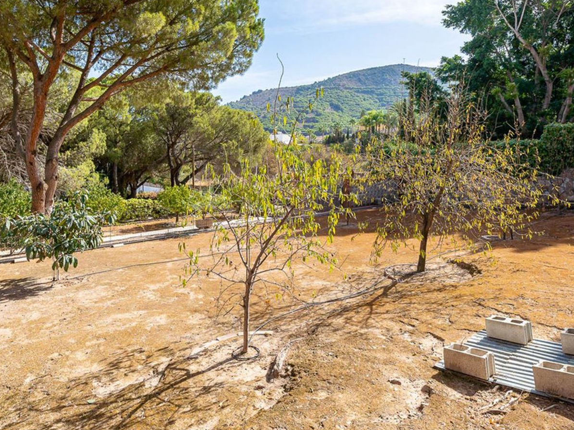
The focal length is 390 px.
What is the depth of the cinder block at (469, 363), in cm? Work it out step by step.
Opposite edges: (443, 352), (495, 368)
Physical span: about 38.4 cm
Span in the image = sqrt((495 - 443)^2 + (368 - 352)^2) = 54 px
Distance = focal length * physical span / span in the image = 390 * 38.4 / 54 = 277.3 cm
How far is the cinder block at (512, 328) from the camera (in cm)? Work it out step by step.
Opposite edges: (485, 323), (532, 334)
Physical span: about 39.6 cm
Span in the image = sqrt((532 - 485)^2 + (334 - 323)^2) = 48 px
Distance = focal length * physical span / span in the image = 390 * 39.6 / 48 = 321.8 cm
